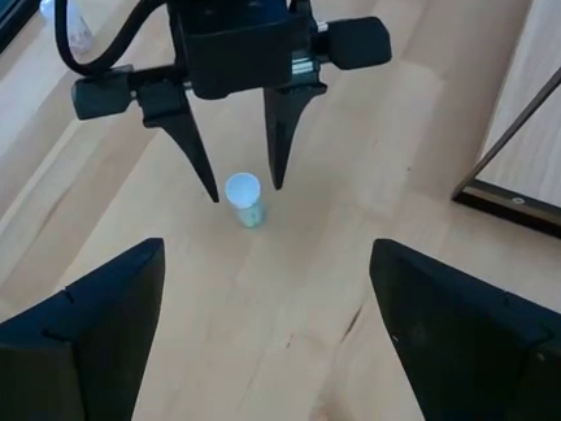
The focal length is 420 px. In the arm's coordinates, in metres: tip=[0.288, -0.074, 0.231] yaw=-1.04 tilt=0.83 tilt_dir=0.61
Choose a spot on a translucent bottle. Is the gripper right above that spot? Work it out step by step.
Translucent bottle: pixel (82, 38)
Going straight down, the gripper lands at: (270, 359)
Offset right in the image ≈ -0.199 m
Offset up in the image ≈ 0.339 m
Image right, in the arm's axes = (cos(yaw), sin(yaw)) = (cos(-1.04), sin(-1.04)) = (0.506, -0.862)
Image up, in the arm's axes = (-sin(yaw), cos(yaw)) = (0.862, 0.506)
Move = offset right · image right + offset up · image up = -0.199 · (0.506, -0.862) + 0.339 · (0.862, 0.506) = (0.192, 0.343) m
Target = tip + move = (0.288, -0.074) + (0.192, 0.343) = (0.480, 0.269) m
Length of the move = √(0.192² + 0.343²) = 0.393 m
Lined up (within 0.02 m)? 0.393 ≥ 0.02, so no
